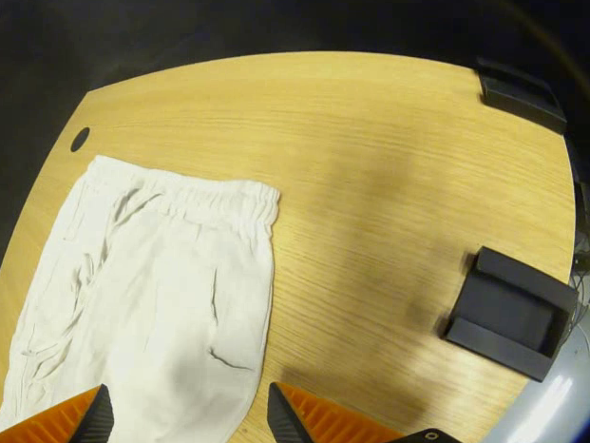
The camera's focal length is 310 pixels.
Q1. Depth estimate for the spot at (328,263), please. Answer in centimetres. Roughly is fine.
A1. 19 centimetres.

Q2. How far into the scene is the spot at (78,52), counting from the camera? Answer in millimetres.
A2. 451 millimetres.

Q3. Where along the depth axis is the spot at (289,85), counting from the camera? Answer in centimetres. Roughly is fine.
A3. 28 centimetres.

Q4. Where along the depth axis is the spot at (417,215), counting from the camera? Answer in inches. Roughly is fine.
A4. 7 inches.

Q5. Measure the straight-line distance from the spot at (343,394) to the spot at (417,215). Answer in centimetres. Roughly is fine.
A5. 13 centimetres.

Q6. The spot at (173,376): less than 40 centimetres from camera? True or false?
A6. True.

